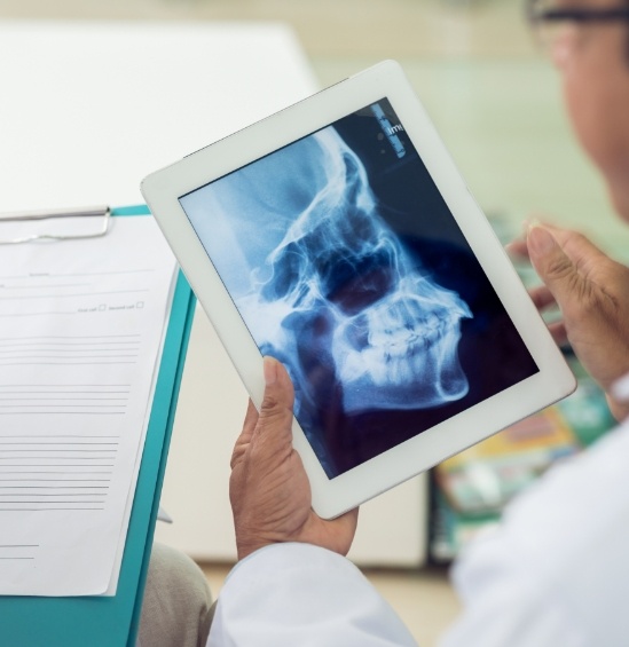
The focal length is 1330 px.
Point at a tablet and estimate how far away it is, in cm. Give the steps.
Position in the image: (359, 285)
Endpoints: (252, 127), (469, 443)
Size in pixels = sqrt((469 - 252)**2 + (443 - 127)**2) = 383 px
Real size ~ 24.3 cm
Depth = focal length * real size / size in pixels = 1330 * 24.3 / 383 = 84.4 cm
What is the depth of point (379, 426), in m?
0.84
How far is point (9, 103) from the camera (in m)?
1.08
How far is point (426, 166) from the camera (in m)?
0.87
